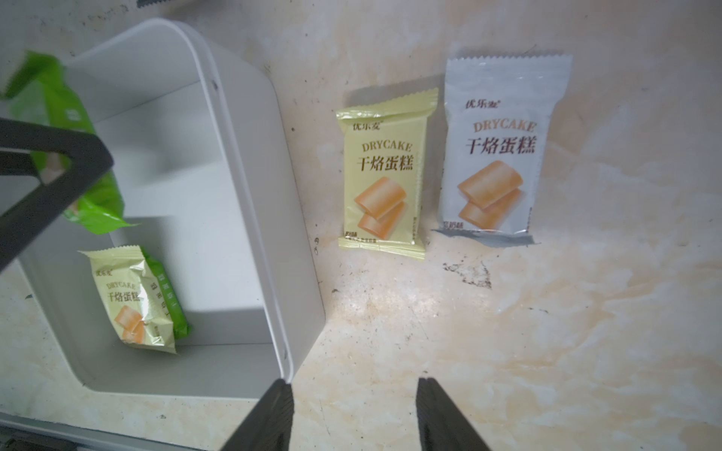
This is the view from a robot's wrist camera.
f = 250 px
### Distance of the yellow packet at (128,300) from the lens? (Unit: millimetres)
187mm

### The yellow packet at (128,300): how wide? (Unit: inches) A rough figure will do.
2in

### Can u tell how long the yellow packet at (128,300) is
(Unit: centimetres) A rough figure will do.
8cm

